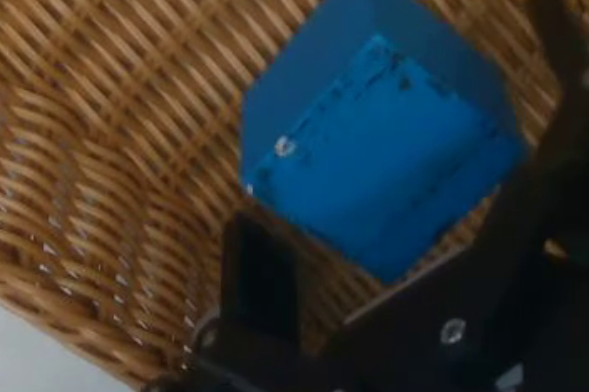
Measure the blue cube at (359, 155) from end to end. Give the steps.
Actual size ≈ 6.4 cm
Opposite edges: (300, 227), (458, 36)
Size in the image = √((458 - 300)² + (227 - 36)²) = 248 px
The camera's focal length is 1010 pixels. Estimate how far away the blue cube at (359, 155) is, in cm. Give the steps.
Distance = focal length · actual size / size in the image = 1010 · 6.4 / 248 = 26.1 cm
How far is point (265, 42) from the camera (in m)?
0.280
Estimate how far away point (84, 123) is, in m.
0.294
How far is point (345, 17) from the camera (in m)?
0.242
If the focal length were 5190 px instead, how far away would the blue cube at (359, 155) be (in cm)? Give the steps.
Distance = focal length · actual size / size in the image = 5190 · 6.4 / 248 = 133.9 cm
